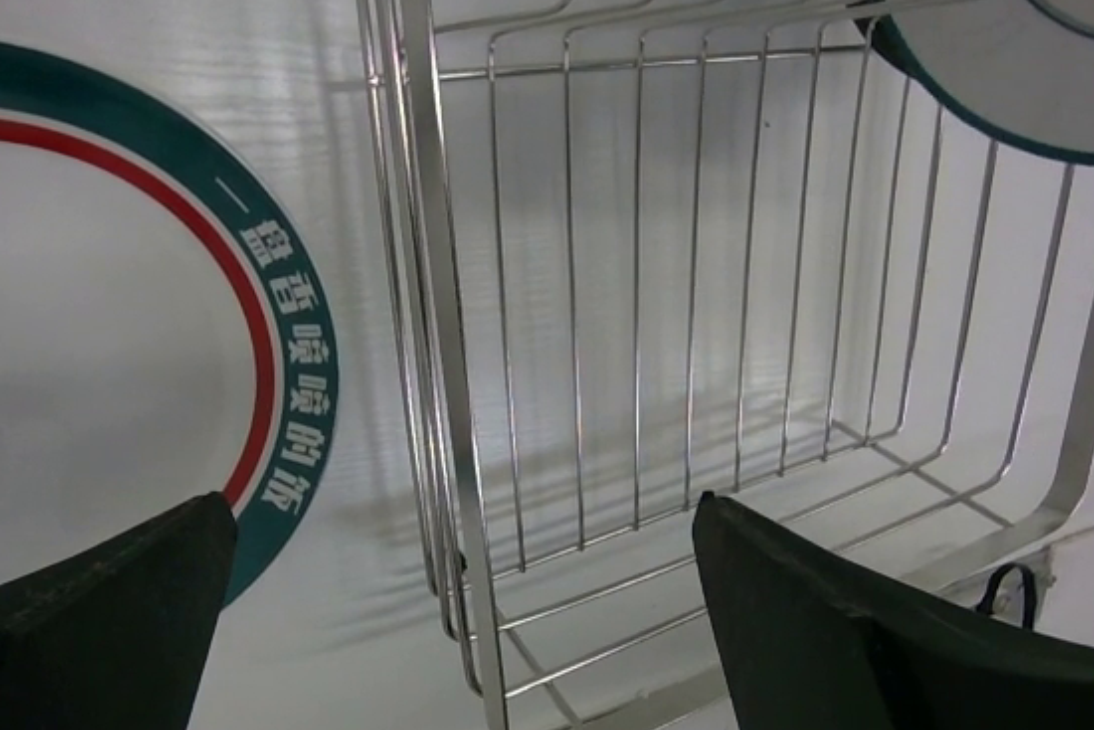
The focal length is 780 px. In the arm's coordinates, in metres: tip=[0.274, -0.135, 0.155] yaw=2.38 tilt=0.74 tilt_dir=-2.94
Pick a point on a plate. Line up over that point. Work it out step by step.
Plate: at (92, 325)
Going straight down, the gripper lands at: (287, 369)
Gap right in the image ~ -0.058 m
Gap up in the image ~ 0.020 m
Image right, in the arm's axes = (cos(yaw), sin(yaw)) = (cos(2.38), sin(2.38)) = (-0.724, 0.690)
Image up, in the arm's axes = (-sin(yaw), cos(yaw)) = (-0.690, -0.724)
Move = gap right * image right + gap up * image up = -0.058 * (-0.724, 0.690) + 0.020 * (-0.690, -0.724) = (0.028, -0.054) m
Goal = tip + move = (0.274, -0.135) + (0.028, -0.054) = (0.302, -0.189) m
Length of the move = sqrt(0.028**2 + (-0.054)**2) = 0.061 m
Lined up to begin with (within 0.02 m)? 0.061 >= 0.02, so no
